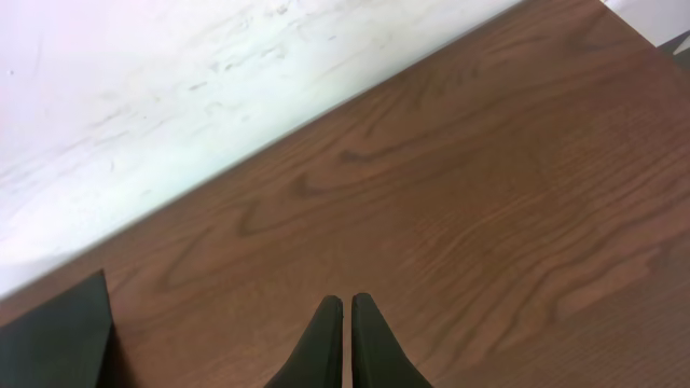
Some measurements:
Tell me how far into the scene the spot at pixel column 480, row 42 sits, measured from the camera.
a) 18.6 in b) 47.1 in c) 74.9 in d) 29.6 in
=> a
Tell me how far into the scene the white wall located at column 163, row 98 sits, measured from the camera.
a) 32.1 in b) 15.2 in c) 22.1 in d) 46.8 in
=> b
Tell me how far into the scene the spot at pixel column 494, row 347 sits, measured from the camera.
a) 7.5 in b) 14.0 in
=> b
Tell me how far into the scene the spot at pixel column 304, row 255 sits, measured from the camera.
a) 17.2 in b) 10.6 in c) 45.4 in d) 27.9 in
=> a
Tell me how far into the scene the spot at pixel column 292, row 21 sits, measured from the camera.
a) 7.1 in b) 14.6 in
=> b
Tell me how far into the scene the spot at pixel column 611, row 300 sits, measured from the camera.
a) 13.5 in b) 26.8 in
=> a
